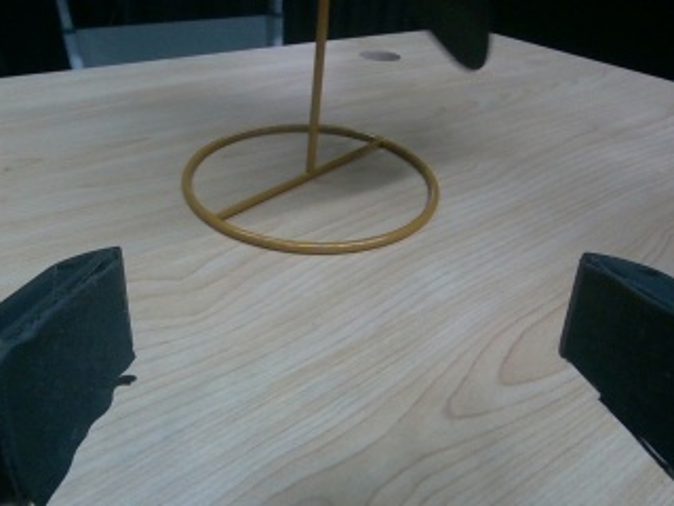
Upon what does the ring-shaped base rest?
The ring-shaped base rests on the wood-grain table.

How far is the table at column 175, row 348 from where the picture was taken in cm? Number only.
17.6

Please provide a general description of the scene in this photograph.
The photograph shows a light surface with a wood-grain pattern, on which a thin yellowish-brown stand with a ring-shaped base is placed. Two dark gripper fingers appear at the left and right edges of the view. The background is mostly dark, and part of a dark object is visible near the top.

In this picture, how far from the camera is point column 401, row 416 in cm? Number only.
16.3

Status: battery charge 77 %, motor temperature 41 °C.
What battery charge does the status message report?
The status message reports a battery charge of 77 %.

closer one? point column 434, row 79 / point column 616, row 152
point column 616, row 152

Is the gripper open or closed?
The gripper is open.

